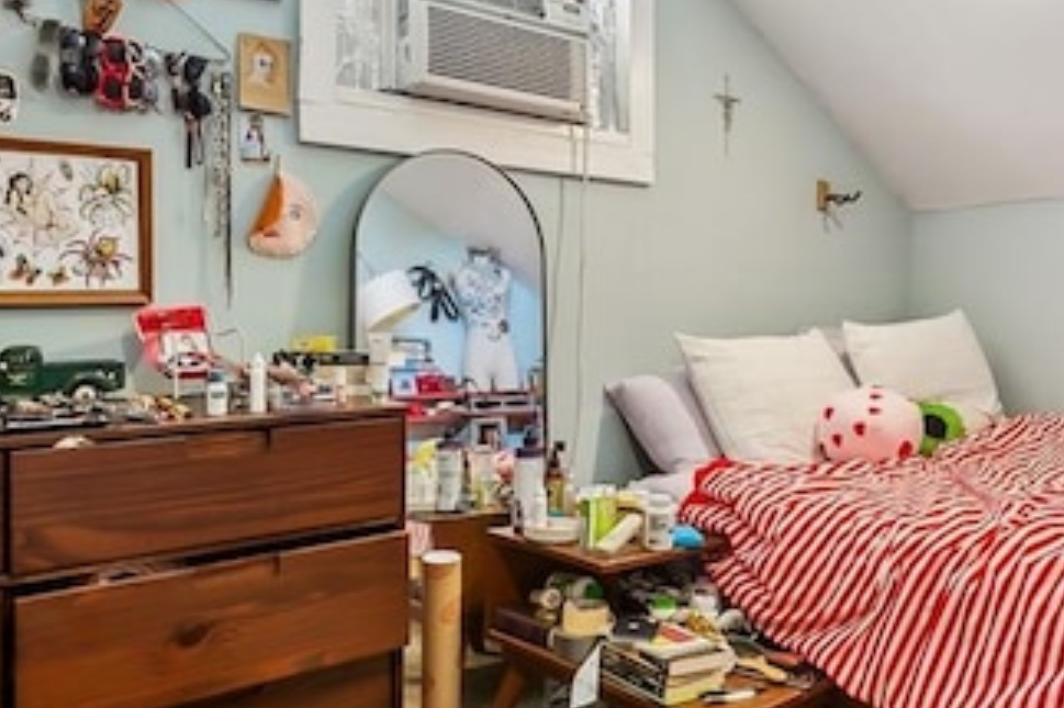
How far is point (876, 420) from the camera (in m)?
2.719
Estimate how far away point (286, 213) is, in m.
2.213
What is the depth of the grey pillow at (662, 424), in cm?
279.1
